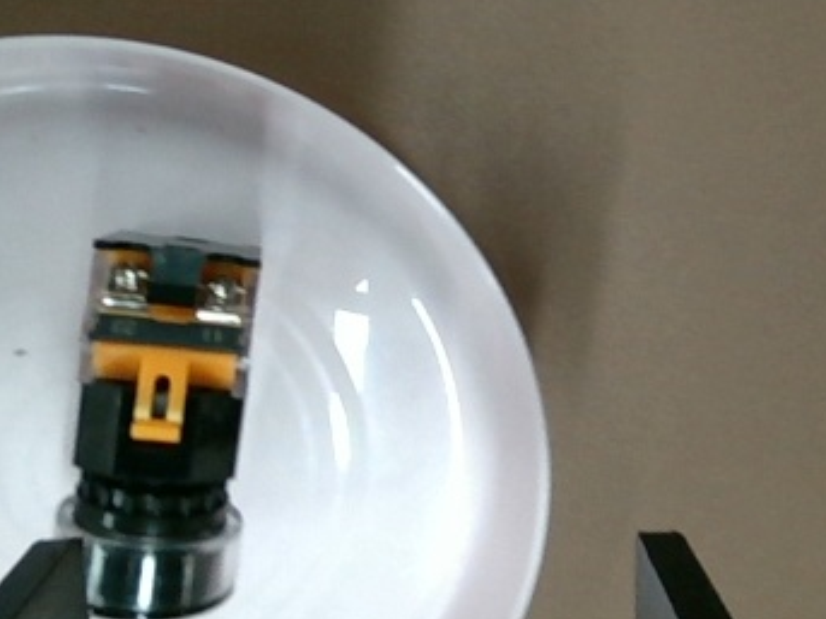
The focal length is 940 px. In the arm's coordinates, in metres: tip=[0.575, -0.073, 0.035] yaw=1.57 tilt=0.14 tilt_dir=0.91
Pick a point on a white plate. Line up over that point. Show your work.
White plate: at (417, 352)
Where the gripper would land: (349, 453)
Offset right in the picture ≈ 0.015 m
Offset up in the picture ≈ 0.023 m
Picture right, in the arm's axes = (cos(yaw), sin(yaw)) = (cos(1.57), sin(1.57)) = (0.001, 1.000)
Picture up, in the arm's axes = (-sin(yaw), cos(yaw)) = (-1.000, 0.001)
Move = offset right × picture right + offset up × picture up = 0.015 × (0.001, 1.000) + 0.023 × (-1.000, 0.001) = (-0.023, 0.015) m
New position = tip + move = (0.575, -0.073) + (-0.023, 0.015) = (0.552, -0.058) m
Distance to move = √((-0.023)² + 0.015²) = 0.027 m
Lined up already (within 0.02 m)? 0.027 ≥ 0.02, so no
